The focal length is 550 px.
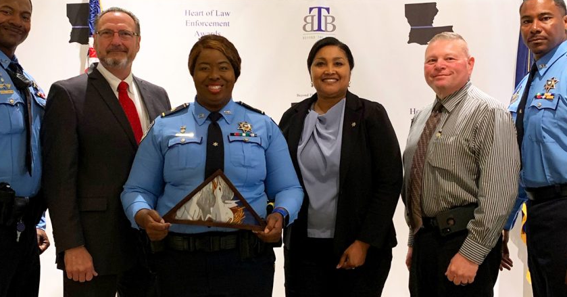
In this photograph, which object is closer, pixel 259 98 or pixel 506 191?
pixel 506 191

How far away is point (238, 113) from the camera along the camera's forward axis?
2.27m

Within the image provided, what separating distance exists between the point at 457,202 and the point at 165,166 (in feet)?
4.05

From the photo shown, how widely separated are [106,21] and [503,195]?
1.89 meters

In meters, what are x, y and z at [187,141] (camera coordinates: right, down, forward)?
(-0.38, -0.03, 2.13)

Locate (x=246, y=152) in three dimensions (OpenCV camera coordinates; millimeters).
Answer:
(-148, 16, 2164)

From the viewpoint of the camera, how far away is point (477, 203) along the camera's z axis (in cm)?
234

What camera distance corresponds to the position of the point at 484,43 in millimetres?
3977

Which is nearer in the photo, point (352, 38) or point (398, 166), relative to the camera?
point (398, 166)

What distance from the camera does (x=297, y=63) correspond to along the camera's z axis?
4.00 metres

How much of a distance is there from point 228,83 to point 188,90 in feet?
6.16

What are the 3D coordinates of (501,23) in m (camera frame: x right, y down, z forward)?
(1.57, -0.90, 3.98)

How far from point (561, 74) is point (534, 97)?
0.15 metres

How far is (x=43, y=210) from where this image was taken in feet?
8.46

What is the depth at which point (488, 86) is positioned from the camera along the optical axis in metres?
3.98

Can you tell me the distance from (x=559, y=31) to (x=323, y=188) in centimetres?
134

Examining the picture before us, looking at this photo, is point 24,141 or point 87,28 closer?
point 24,141

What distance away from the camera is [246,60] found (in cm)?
400

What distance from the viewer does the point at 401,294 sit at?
13.0ft

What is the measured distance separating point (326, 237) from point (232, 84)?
2.59ft

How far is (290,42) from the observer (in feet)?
13.1
